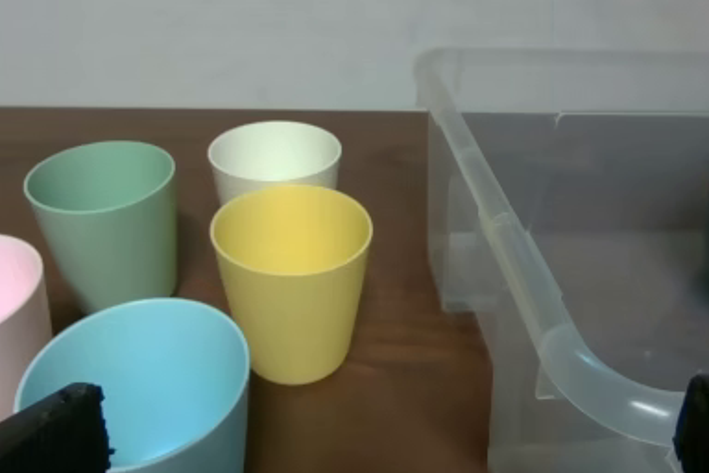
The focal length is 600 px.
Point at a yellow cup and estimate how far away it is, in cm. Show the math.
Location: (292, 231)
Endpoints: (280, 186), (327, 373)
Apparent span = √((327 - 280)² + (373 - 186)²) = 193 px
Actual span ≈ 10.0 cm
Distance from the camera = focal length × actual span / apparent span = 600 × 10.0 / 193 = 31.1 cm
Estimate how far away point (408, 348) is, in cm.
33.7
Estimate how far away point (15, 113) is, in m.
0.568
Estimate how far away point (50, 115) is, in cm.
56.8
